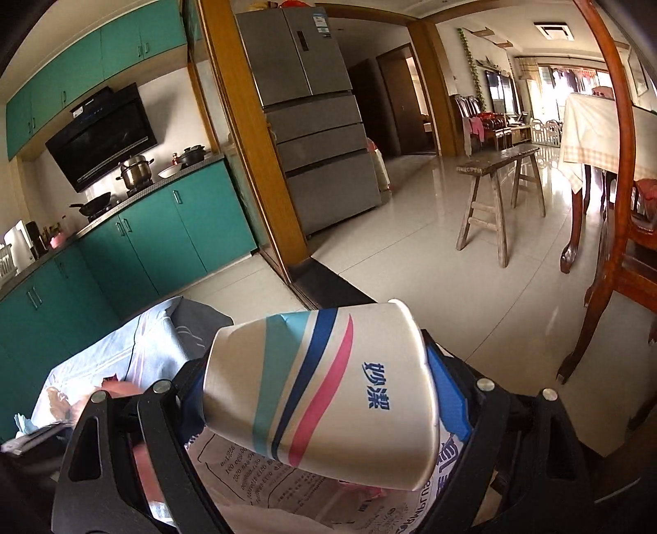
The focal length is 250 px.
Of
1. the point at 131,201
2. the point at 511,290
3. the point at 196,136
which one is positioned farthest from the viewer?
the point at 196,136

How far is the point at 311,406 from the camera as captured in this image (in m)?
0.079

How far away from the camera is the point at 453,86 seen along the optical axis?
2801 mm

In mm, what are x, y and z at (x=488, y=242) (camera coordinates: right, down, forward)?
(884, -132, 1170)

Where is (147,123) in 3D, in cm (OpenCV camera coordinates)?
(-140.3, -112.4, 137.7)

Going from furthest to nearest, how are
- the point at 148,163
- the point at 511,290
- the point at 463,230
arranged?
the point at 148,163 > the point at 463,230 > the point at 511,290

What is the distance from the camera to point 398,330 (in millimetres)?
101

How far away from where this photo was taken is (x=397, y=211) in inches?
73.47

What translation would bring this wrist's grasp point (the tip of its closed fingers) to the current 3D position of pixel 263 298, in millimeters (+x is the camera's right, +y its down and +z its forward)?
(-334, 137, 1192)

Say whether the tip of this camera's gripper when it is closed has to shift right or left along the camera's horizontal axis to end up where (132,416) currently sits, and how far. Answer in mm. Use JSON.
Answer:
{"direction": "left", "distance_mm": 63}

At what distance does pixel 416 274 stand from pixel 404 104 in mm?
4071

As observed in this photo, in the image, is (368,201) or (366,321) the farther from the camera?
(368,201)

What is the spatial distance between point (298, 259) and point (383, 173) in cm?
141.1

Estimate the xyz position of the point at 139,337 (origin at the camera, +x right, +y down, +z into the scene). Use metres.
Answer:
(-0.323, 0.124, 0.339)

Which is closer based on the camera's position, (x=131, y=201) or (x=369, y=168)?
(x=131, y=201)

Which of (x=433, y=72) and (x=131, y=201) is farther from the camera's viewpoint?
(x=433, y=72)

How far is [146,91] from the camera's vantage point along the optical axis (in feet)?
4.487

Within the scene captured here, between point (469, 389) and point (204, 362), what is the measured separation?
0.101 meters

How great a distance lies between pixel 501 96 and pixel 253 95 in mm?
5004

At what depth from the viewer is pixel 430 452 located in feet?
0.205

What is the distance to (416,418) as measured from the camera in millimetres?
72

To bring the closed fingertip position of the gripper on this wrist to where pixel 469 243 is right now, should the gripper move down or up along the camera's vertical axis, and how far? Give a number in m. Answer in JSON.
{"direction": "up", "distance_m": 0.159}

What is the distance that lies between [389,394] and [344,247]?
4.897 ft

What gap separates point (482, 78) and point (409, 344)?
5314 mm

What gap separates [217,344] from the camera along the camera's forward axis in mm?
95

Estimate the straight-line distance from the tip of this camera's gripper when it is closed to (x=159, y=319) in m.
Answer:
0.333

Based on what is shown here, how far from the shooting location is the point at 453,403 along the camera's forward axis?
0.070m
